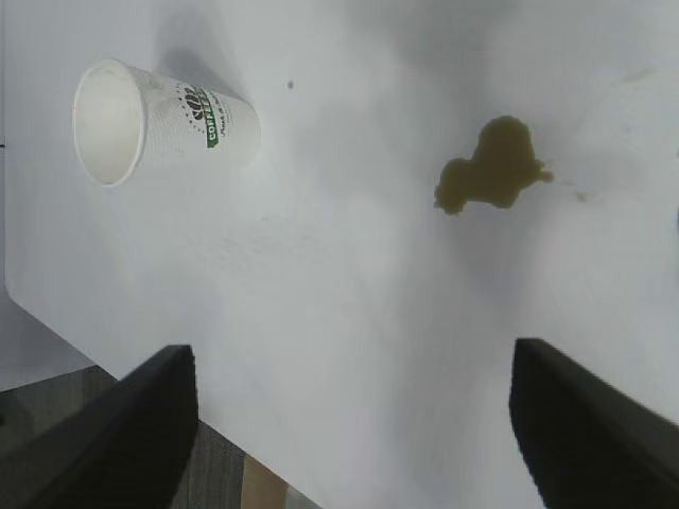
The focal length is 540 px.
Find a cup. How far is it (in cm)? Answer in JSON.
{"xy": [163, 113], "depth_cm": 33.8}
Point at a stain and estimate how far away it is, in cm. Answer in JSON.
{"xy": [503, 169], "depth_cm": 31.1}
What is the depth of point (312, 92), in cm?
39.2
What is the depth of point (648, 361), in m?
0.279
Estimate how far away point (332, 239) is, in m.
0.397
